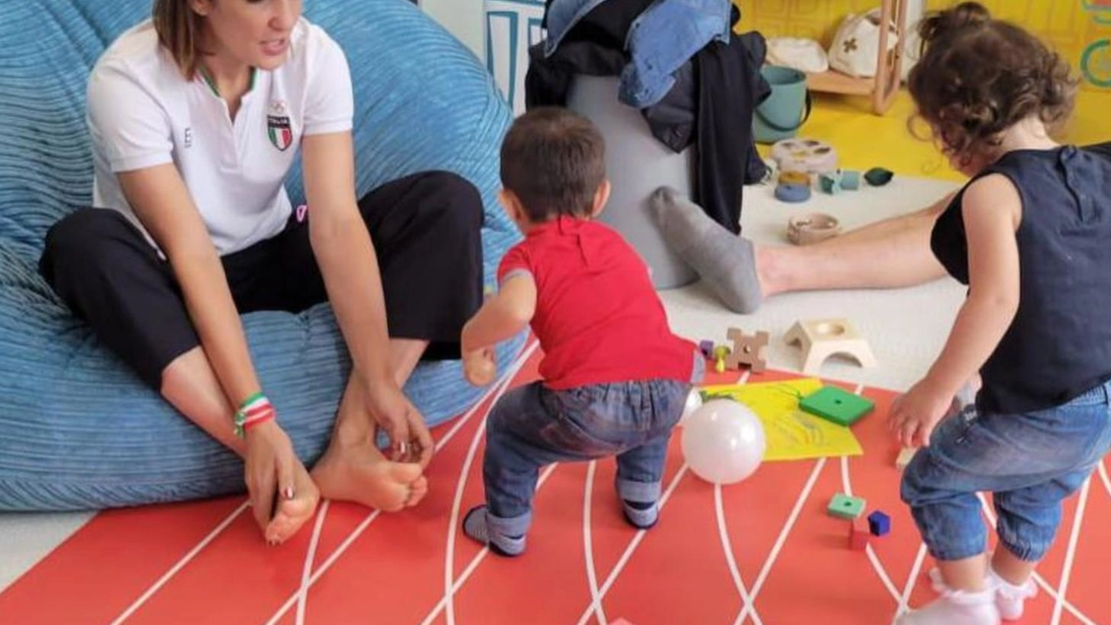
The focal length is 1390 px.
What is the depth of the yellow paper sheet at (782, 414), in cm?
199.1
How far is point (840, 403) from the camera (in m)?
2.012
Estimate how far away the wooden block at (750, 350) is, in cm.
215.2
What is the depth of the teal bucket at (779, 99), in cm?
309.4
